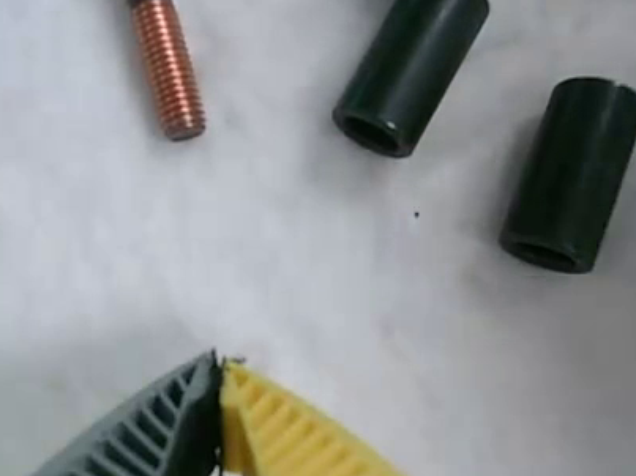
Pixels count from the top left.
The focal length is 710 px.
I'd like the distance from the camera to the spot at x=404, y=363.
About 14.3 centimetres.
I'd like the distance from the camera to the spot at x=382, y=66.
About 14.3 centimetres.
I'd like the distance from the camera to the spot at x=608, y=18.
About 15.9 centimetres.
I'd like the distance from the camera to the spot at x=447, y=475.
About 14.0 centimetres.
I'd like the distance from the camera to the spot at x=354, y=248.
About 14.7 centimetres.
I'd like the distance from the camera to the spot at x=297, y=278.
About 14.6 centimetres.
